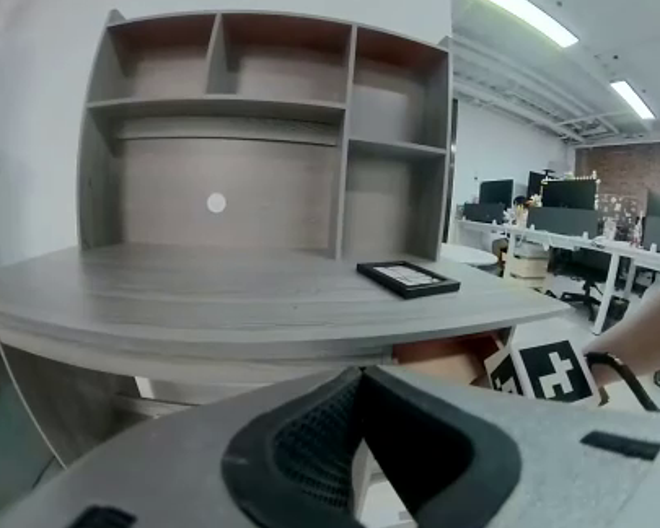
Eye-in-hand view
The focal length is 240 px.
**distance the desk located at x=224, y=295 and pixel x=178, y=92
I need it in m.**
The distance is about 0.592 m.

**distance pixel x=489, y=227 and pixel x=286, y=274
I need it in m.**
The distance is about 3.276 m.

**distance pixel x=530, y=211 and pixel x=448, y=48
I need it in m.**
The distance is about 2.542 m.

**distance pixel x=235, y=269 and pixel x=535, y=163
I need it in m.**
The distance is about 5.388 m.

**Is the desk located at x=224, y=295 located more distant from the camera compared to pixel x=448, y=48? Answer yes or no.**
no

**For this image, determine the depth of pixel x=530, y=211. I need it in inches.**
That's 84.7 in.

